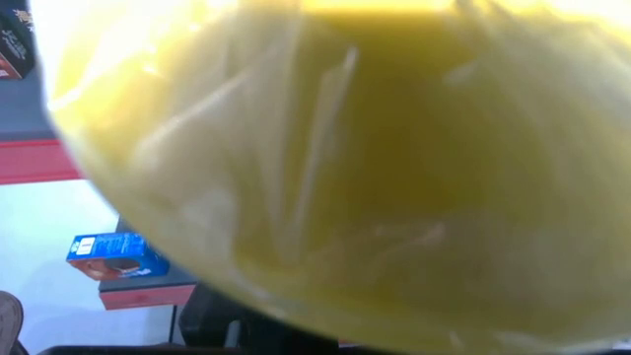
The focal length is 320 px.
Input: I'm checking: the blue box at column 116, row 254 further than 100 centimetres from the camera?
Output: no
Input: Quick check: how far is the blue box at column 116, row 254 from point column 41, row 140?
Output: around 34.6 centimetres
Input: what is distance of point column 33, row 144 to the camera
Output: around 27.3 centimetres
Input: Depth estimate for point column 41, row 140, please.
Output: around 27.4 centimetres
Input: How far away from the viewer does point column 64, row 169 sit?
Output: around 29.0 centimetres
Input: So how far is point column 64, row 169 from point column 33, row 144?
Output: around 3.0 centimetres
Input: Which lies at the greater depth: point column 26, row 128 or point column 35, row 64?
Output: point column 35, row 64
